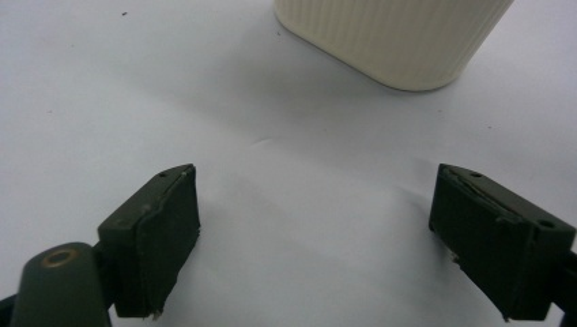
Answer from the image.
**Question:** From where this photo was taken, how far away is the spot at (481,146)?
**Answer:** 11.7cm

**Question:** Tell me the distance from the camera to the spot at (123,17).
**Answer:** 15.3cm

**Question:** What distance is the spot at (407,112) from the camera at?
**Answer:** 12.4cm

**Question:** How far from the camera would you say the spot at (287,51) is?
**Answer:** 14.1cm

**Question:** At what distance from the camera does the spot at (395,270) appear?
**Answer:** 9.6cm

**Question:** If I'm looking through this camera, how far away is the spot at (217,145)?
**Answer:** 11.7cm

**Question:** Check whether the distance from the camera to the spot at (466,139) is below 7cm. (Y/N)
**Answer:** N

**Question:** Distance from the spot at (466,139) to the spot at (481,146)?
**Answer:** 0.6cm

